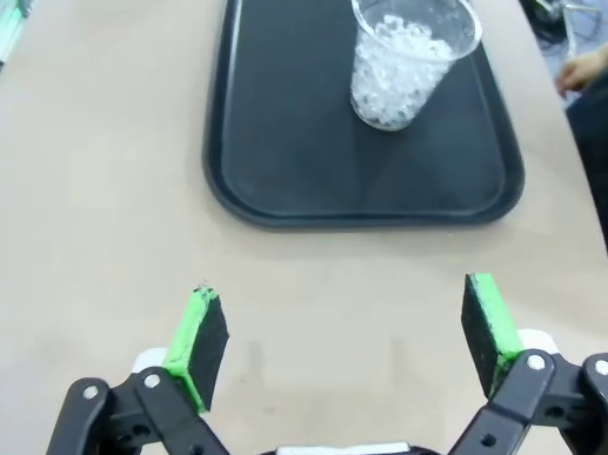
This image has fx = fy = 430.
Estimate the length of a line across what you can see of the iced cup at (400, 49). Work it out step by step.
Real span: about 8.9 cm
Edge pixels: (354, 49), (472, 51)
Apparent span = sqrt((472 - 354)^2 + (51 - 49)^2) = 118 px
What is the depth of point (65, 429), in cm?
6.7
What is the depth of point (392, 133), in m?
0.369
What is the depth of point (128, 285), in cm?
27.2
